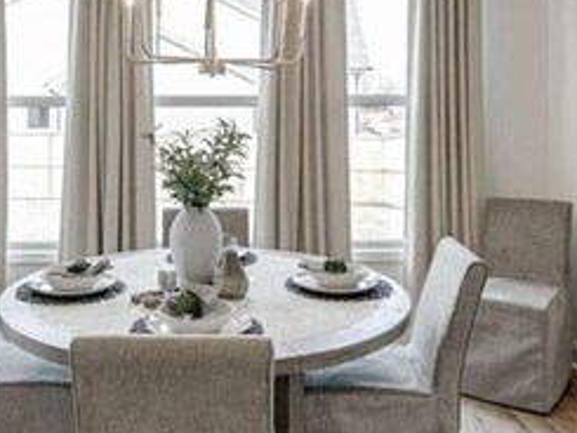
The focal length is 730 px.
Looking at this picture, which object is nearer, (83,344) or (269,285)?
(83,344)

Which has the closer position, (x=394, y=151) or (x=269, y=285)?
(x=269, y=285)

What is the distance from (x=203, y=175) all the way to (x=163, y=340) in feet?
3.10

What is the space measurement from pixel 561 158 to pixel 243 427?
10.7 ft

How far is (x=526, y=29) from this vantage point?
4409 mm

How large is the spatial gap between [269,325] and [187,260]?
0.41 metres

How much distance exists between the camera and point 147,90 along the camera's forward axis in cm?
412

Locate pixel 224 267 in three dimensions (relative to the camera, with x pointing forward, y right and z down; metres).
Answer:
(2.76, -0.25, 0.18)

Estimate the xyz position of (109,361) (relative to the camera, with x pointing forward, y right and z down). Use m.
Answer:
(1.69, -0.42, 0.33)

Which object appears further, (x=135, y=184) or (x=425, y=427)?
(x=135, y=184)

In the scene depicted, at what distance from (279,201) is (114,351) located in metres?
2.60

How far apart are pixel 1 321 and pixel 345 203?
235cm

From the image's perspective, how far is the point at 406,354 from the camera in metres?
2.91

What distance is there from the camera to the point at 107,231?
413cm

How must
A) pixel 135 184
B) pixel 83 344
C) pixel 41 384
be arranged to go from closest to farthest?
pixel 83 344 < pixel 41 384 < pixel 135 184

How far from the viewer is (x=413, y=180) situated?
4.34 meters

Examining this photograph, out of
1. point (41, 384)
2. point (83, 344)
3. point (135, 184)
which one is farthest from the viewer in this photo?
point (135, 184)

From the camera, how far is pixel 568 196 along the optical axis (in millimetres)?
4390

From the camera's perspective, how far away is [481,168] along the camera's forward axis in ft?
14.3

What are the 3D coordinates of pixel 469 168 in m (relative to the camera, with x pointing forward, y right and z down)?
(4.31, 1.02, -0.30)

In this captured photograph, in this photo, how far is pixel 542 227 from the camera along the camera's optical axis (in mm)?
4097

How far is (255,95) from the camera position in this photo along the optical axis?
14.4ft

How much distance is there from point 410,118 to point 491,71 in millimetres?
586
